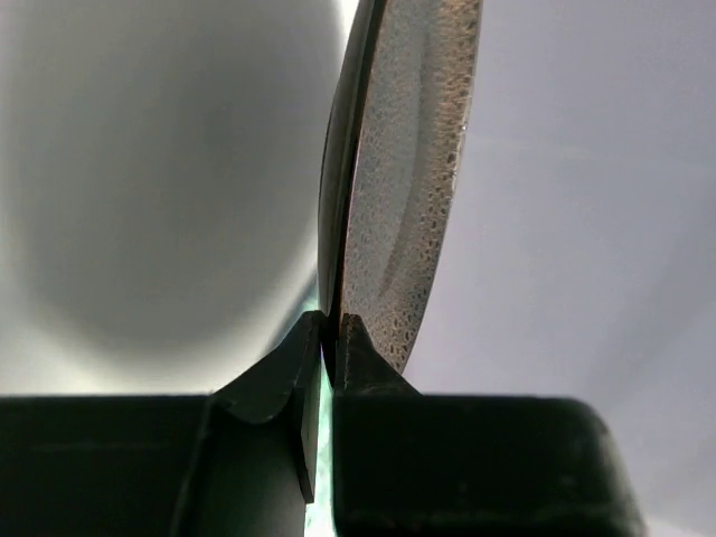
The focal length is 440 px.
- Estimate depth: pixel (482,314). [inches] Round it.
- Somewhere near 26 inches.
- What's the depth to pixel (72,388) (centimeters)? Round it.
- 16 centimeters, roughly.
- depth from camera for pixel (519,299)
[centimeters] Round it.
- Estimated at 61 centimeters.
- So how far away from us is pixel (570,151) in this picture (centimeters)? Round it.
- Around 44 centimeters.
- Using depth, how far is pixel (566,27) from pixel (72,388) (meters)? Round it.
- approx 0.43 meters
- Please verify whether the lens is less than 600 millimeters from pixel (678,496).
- no
